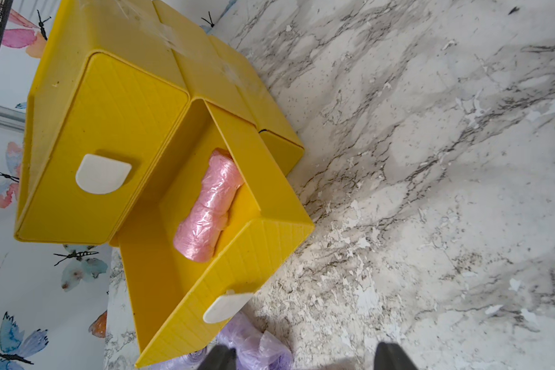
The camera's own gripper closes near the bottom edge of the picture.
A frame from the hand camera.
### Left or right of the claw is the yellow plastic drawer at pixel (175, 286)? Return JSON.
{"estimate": "left"}

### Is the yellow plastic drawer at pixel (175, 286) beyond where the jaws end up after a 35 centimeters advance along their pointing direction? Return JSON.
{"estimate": false}

